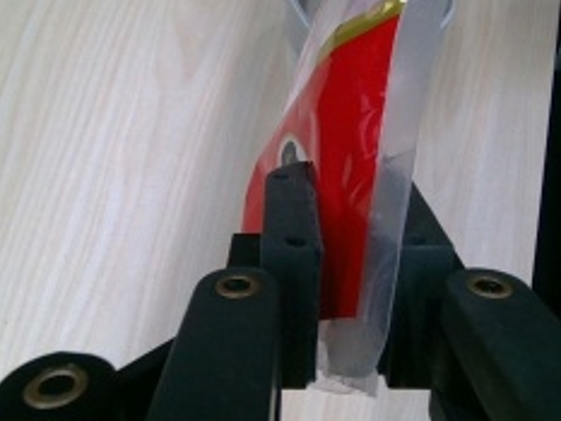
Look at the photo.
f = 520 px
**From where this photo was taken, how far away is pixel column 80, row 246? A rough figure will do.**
0.33 meters

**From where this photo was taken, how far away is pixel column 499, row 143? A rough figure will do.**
0.34 meters

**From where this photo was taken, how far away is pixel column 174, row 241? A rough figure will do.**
0.33 meters

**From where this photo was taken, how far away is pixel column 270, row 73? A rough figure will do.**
0.36 meters

